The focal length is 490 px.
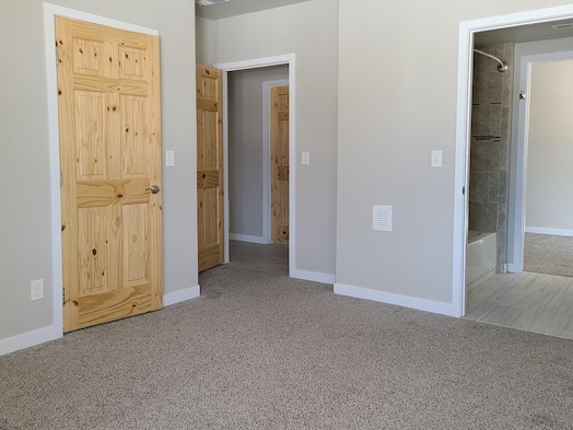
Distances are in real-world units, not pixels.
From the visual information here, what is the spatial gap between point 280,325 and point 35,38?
2.39 meters

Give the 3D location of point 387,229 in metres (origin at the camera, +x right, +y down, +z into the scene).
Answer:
(0.80, 0.11, 3.88)

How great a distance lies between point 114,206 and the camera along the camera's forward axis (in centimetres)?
337

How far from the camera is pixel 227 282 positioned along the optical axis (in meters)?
4.51

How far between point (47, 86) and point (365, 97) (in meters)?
2.31

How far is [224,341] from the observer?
3.08 m

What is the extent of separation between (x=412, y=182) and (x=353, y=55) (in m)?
1.14

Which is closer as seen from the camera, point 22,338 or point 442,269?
point 22,338

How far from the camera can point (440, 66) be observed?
352 cm

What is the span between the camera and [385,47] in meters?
3.76

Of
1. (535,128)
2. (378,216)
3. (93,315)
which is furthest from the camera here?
(535,128)

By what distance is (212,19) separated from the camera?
4915mm

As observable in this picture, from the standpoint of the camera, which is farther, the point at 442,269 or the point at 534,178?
the point at 534,178

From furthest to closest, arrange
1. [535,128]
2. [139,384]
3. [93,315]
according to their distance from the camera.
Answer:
[535,128], [93,315], [139,384]

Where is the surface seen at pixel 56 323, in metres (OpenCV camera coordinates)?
(-1.47, 0.69, 3.11)

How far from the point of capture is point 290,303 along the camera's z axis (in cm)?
389

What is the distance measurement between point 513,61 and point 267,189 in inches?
127

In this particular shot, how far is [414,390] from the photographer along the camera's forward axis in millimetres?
2476

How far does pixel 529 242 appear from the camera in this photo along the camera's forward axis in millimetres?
6628

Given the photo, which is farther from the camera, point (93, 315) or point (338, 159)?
point (338, 159)

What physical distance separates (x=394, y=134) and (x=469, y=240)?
59.6 inches

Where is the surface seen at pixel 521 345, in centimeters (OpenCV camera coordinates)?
(145, 80, 309)

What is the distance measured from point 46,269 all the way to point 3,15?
152cm
